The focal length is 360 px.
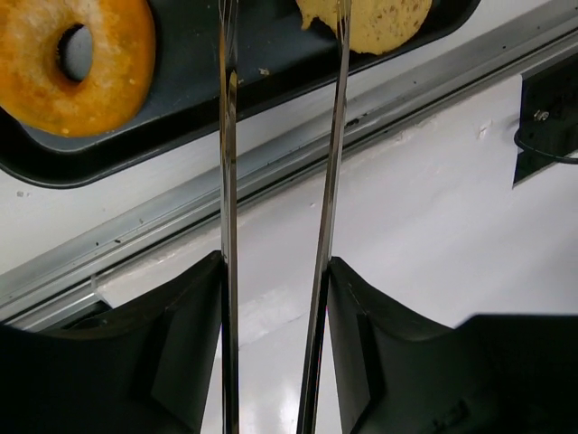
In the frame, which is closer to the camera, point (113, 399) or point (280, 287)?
point (113, 399)

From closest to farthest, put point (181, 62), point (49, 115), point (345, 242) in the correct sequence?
point (49, 115), point (181, 62), point (345, 242)

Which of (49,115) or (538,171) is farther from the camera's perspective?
(538,171)

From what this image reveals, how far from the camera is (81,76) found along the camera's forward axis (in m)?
0.208

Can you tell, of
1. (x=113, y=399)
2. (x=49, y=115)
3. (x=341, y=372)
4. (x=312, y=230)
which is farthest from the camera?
(x=312, y=230)

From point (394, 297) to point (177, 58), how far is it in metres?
0.332

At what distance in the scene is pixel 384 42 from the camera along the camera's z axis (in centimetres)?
23.9

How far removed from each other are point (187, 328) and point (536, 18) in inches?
15.00

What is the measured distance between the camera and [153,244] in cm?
28.7

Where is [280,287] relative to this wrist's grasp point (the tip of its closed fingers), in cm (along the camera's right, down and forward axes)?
(-0.2, 4.9, 19.5)

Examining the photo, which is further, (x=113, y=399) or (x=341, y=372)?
(x=341, y=372)

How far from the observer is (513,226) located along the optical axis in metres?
0.424

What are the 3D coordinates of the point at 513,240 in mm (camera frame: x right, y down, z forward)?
(280, 26, 439)

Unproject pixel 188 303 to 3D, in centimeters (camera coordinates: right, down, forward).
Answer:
(-2.7, 2.2, 9.6)

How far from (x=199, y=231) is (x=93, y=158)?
9.6 cm

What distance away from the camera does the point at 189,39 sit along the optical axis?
22.0cm

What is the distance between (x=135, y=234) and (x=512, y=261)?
457mm

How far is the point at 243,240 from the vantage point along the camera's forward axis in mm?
303

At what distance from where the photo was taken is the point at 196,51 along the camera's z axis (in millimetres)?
225

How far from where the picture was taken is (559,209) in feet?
1.441

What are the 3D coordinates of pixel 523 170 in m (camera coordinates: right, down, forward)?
(0.252, -0.054, 0.378)

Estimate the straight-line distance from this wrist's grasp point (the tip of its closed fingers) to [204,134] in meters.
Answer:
0.122

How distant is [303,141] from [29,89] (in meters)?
0.181

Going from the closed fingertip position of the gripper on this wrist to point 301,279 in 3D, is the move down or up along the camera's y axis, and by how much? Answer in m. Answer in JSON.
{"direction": "down", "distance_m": 0.042}

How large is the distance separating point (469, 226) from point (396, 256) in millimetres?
94

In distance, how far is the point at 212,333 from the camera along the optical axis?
0.124 meters

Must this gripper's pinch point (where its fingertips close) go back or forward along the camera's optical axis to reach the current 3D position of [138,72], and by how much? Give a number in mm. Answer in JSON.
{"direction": "forward", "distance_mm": 43}
